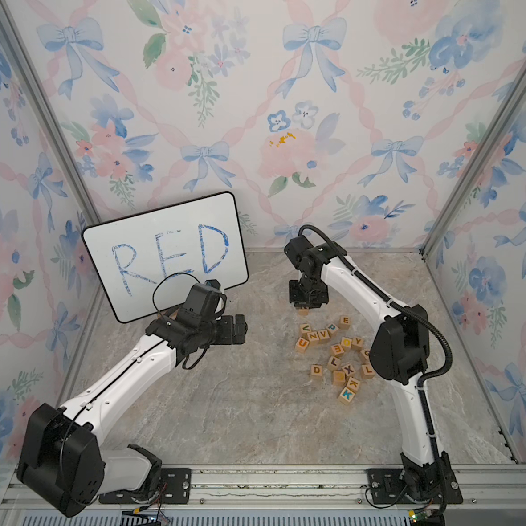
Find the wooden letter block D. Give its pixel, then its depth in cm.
(316, 369), 91.5 cm
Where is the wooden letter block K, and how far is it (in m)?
(347, 395), 0.872 m
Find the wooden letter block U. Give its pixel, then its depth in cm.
(301, 345), 96.1 cm
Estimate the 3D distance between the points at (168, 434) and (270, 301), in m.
0.495
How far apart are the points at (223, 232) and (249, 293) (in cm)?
24.2
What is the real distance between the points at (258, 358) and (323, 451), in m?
0.291
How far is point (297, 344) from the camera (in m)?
0.967
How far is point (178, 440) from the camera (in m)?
0.826
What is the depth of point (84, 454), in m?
0.396
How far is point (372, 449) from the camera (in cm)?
81.3
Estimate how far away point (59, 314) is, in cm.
96.9
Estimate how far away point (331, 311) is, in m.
1.068
